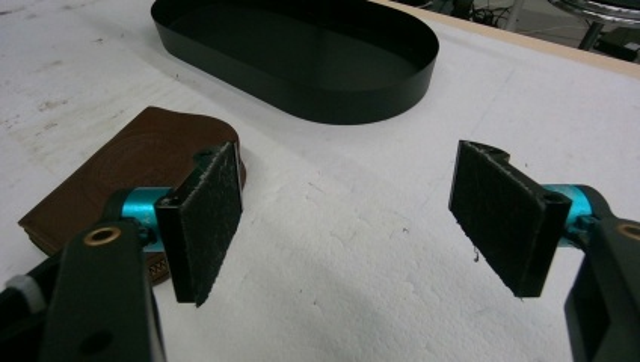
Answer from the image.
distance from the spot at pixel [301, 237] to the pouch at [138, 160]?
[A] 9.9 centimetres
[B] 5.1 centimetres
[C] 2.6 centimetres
A

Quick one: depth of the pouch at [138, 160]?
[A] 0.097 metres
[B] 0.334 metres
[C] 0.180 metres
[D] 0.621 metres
C

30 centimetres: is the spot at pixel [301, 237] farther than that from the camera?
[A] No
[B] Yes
A

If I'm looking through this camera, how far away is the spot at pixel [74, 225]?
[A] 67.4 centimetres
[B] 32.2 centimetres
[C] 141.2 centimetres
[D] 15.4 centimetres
D

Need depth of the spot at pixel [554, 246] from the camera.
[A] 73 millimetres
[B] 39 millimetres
A

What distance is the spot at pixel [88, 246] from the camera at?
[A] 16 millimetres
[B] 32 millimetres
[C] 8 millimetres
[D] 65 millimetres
D

